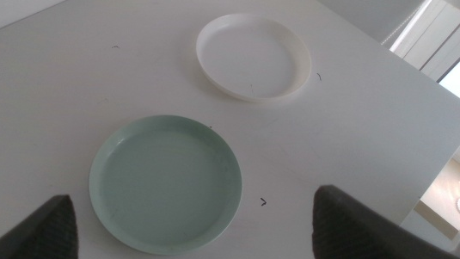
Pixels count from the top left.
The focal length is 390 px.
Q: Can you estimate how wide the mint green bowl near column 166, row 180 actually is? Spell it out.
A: One hundred ninety-four millimetres.
